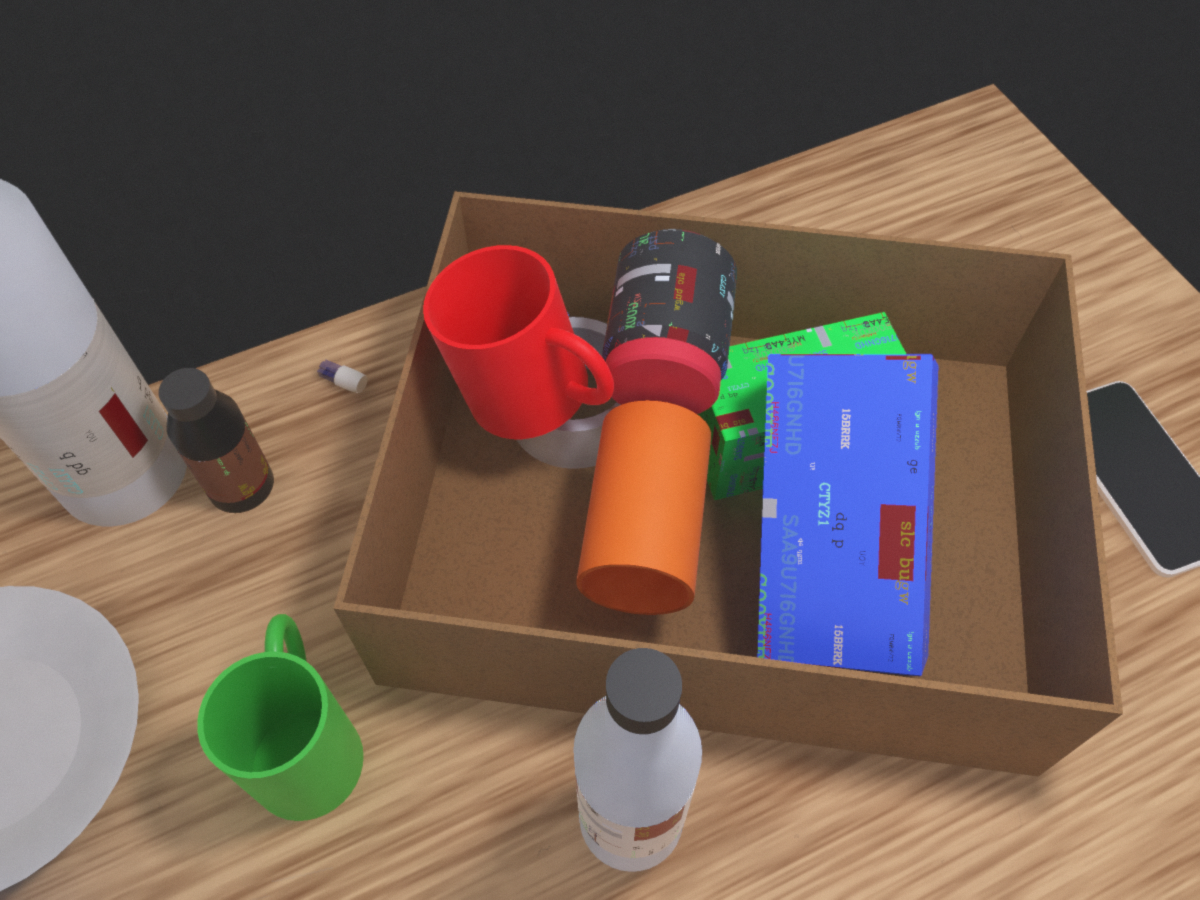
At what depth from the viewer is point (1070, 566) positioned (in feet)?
1.992

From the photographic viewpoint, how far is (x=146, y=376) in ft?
5.912

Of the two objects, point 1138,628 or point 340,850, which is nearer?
point 340,850

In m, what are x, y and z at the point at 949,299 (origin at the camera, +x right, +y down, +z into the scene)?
(0.237, -0.102, 0.726)

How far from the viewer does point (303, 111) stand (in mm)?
2136

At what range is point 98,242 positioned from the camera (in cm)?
195.8

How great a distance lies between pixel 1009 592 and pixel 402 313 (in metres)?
0.472

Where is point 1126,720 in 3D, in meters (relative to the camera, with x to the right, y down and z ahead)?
(0.318, 0.163, 0.646)

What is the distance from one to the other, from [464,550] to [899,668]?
0.933ft

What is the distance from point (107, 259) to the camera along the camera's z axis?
1.937 metres

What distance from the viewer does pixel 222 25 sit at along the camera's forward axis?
2.274 metres

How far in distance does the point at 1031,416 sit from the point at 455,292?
385 mm

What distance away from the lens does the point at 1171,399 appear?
0.766 m

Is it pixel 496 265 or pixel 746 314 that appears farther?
pixel 746 314

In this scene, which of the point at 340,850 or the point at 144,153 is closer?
the point at 340,850

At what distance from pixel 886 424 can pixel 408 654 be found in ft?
0.968

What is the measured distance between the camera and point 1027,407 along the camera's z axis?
0.718 m
